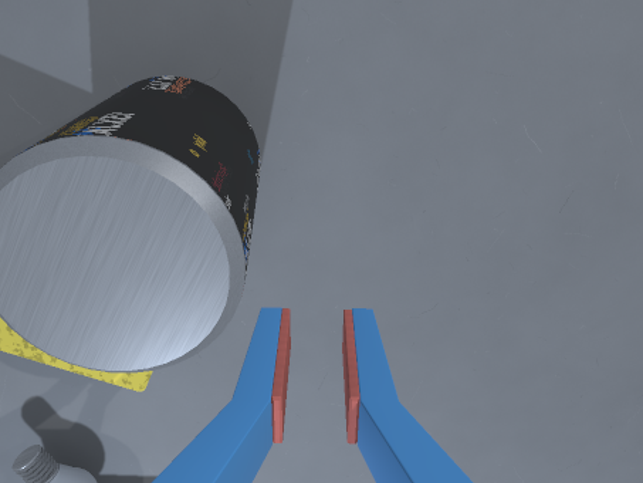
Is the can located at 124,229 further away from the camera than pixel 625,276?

No.

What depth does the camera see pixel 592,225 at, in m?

0.275 m.

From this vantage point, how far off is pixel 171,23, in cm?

22.2 cm.

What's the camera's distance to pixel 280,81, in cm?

23.5 cm.

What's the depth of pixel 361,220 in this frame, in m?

0.266 m.

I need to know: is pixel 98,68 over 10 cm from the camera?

Yes.

